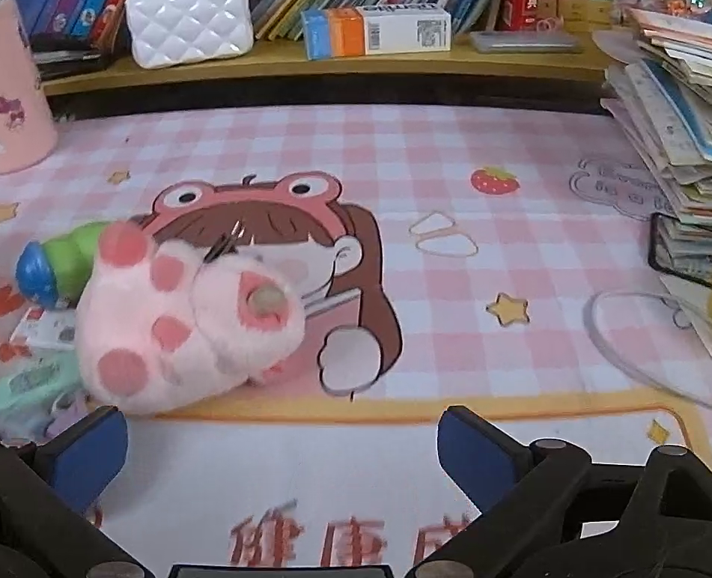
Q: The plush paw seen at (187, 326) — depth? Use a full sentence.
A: The plush paw seen at (187, 326) appears at a camera distance of 8.8 in.
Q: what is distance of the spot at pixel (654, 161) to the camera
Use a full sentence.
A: The z-distance from the camera to the spot at pixel (654, 161) is 14.9 in.
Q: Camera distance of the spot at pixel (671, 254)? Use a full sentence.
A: The camera sees the spot at pixel (671, 254) at a depth of 13.4 in.
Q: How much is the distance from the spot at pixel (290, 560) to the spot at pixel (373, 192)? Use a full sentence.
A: distance from the spot at pixel (290, 560) to the spot at pixel (373, 192) is roughly 10.5 in
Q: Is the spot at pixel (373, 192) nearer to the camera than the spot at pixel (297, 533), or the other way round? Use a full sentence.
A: In this photo, of the spot at pixel (297, 533) and the spot at pixel (373, 192), the one closer to the camera is the spot at pixel (297, 533).
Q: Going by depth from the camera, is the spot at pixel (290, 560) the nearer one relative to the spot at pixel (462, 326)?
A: Yep
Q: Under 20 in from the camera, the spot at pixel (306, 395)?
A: Yep
